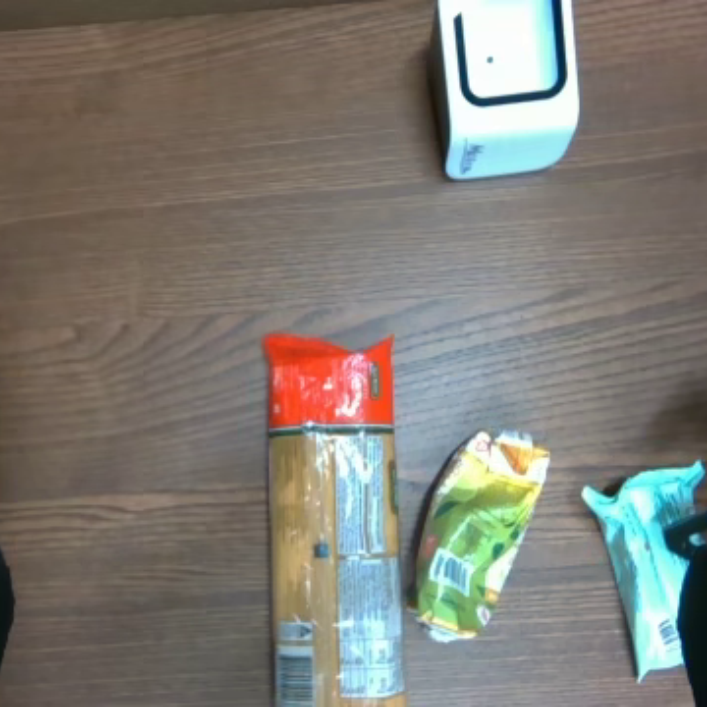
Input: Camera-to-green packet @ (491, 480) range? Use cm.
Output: 40.7 cm
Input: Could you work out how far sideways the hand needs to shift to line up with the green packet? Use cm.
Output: Right by 10.0 cm
